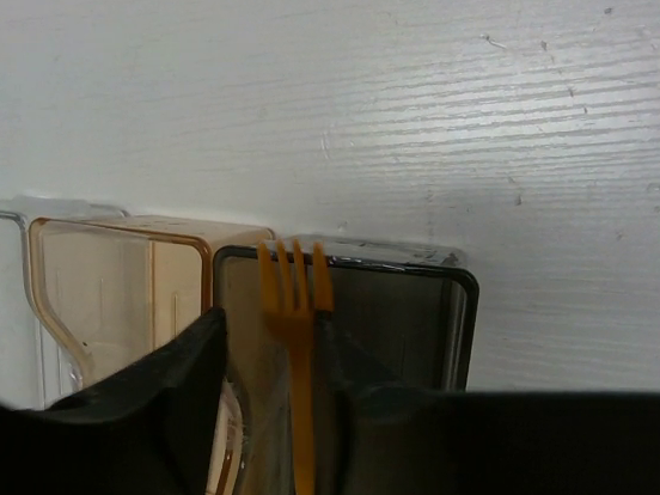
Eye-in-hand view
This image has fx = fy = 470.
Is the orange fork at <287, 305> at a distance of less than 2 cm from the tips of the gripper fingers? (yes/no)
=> yes
